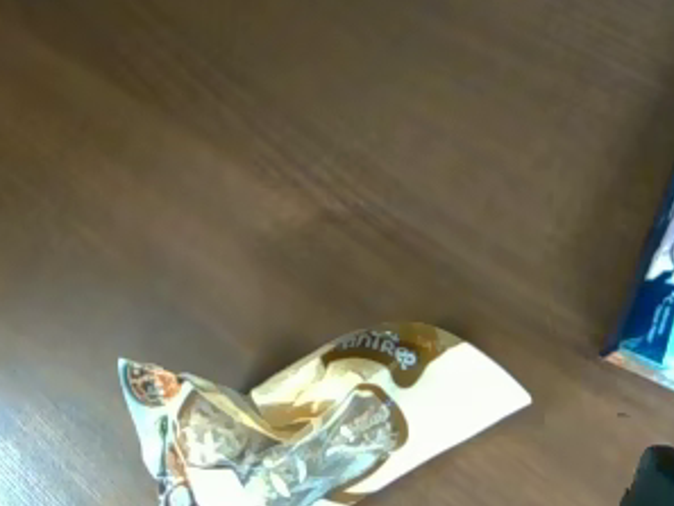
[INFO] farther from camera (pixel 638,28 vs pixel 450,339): Pixel 638,28
